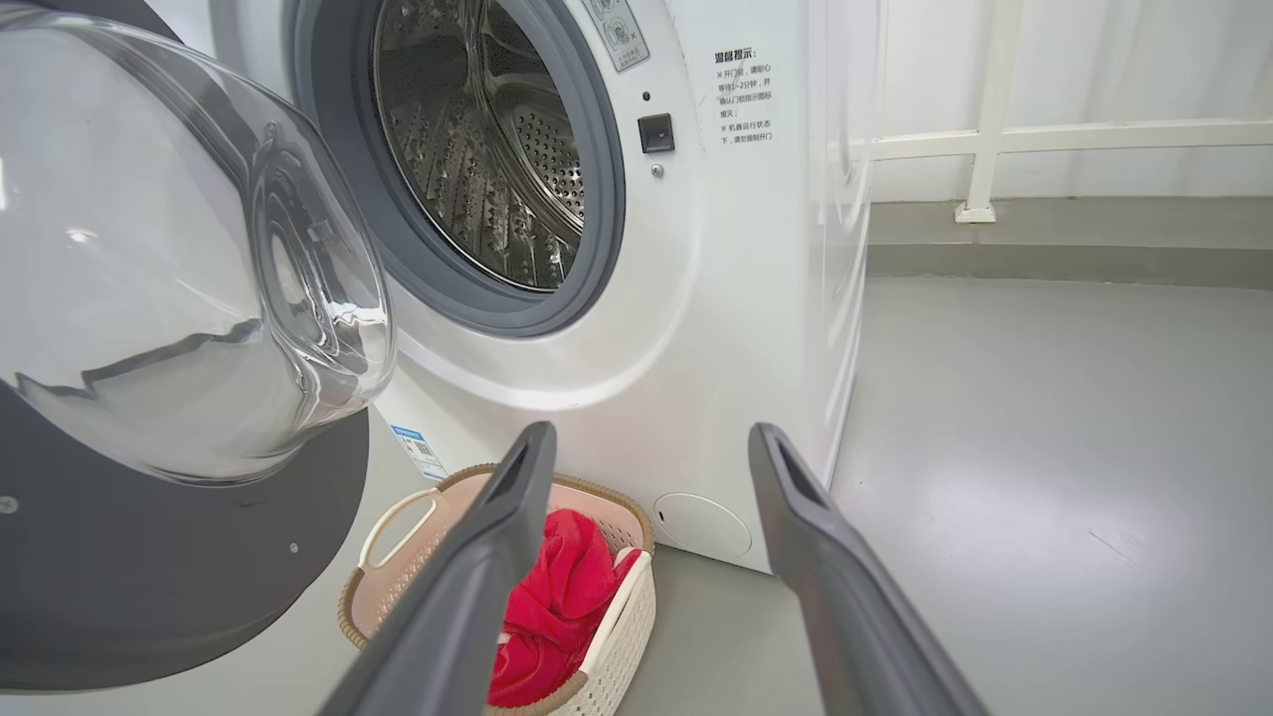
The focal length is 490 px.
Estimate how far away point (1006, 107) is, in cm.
92.8
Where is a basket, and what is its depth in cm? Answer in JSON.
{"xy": [617, 667], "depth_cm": 43.6}
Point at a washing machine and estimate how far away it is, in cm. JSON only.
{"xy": [603, 150], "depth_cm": 33.8}
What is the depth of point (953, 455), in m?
0.660
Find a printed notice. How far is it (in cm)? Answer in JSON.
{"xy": [744, 73], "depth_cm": 25.8}
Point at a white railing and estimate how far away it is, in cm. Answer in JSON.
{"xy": [992, 140], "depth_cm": 96.4}
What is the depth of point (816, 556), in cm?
7.5
